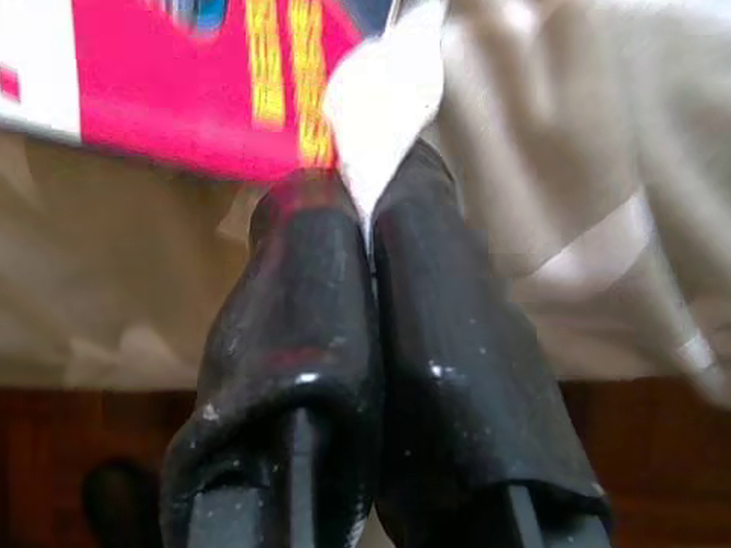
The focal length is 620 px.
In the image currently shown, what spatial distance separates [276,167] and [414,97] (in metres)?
0.03

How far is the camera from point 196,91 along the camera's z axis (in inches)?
3.83

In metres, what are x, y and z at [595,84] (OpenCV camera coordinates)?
(0.039, -0.032, 0.103)

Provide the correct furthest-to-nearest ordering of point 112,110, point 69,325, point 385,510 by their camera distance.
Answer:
point 69,325 > point 112,110 > point 385,510

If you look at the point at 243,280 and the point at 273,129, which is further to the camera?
the point at 273,129

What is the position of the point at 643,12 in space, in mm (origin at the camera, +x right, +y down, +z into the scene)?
(47, -44, 102)

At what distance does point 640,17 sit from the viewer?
0.10 metres

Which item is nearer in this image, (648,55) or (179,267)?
(648,55)

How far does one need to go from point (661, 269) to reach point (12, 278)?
138mm

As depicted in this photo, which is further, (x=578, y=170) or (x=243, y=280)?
(x=578, y=170)

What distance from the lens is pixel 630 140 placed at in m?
0.10

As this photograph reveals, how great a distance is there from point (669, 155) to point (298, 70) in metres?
0.07

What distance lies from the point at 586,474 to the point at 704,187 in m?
0.07

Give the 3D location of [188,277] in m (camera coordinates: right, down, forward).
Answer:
(-0.039, 0.001, 0.134)

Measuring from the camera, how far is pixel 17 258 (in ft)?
0.44

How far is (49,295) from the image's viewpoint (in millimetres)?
139

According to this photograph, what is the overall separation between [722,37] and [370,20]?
0.06 metres

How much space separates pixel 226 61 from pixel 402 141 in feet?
0.11

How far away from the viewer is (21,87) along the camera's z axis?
93 mm

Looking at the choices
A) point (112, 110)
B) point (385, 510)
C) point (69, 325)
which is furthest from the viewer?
point (69, 325)

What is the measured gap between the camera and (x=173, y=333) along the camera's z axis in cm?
14.6

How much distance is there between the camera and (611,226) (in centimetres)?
10.9

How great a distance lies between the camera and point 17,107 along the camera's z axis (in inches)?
3.67
